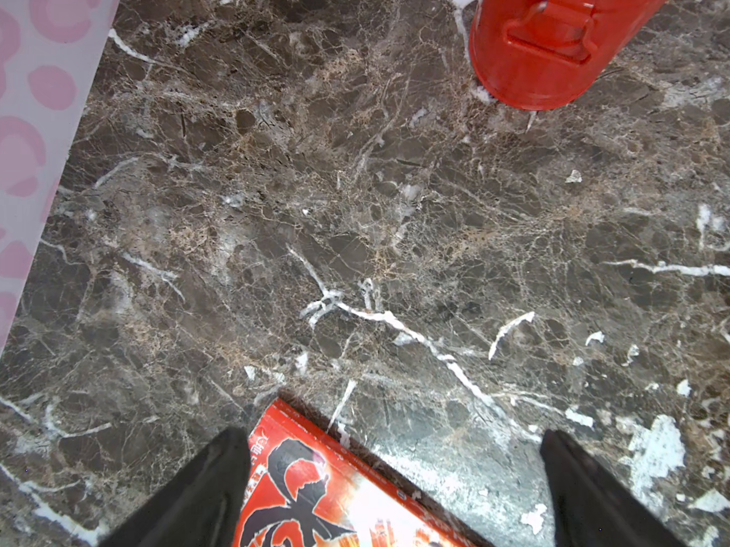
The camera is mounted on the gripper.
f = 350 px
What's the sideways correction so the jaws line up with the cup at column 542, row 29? I'd say 6.8 centimeters to the right.
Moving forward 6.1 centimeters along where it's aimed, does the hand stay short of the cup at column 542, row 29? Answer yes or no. Yes.
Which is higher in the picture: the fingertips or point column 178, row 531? In the picture, the fingertips appear higher than point column 178, row 531.
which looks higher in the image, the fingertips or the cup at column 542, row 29 In the image, the cup at column 542, row 29 appears higher than the fingertips.
